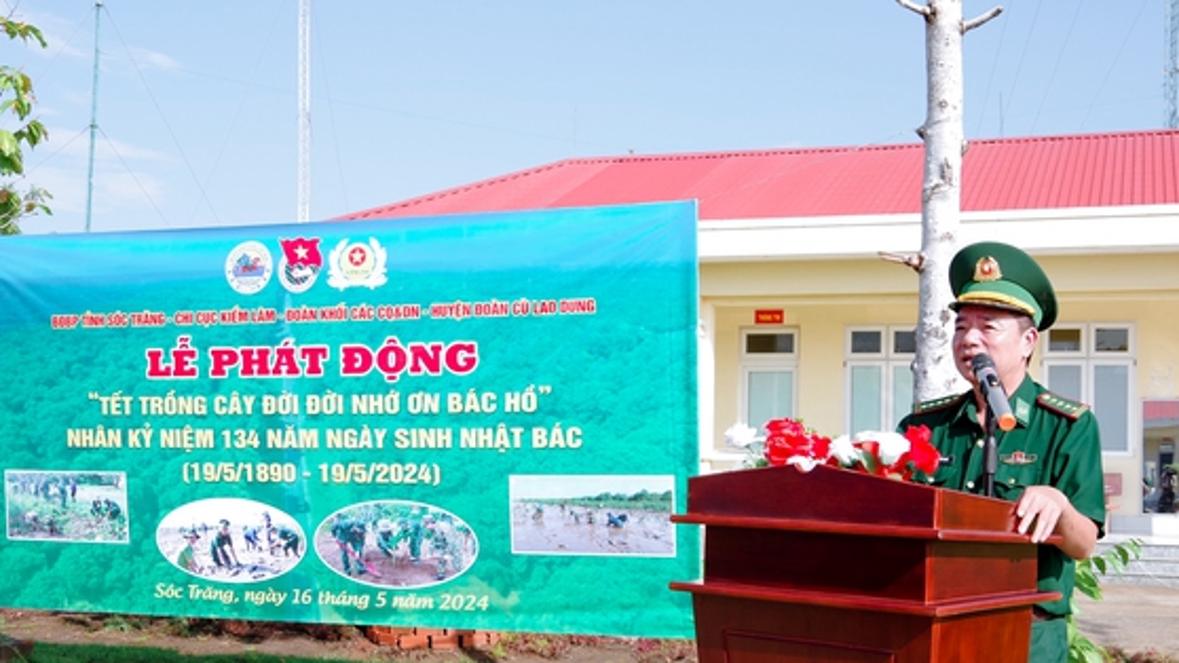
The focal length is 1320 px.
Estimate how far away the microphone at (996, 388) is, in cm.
251.4
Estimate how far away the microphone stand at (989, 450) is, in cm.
261.9
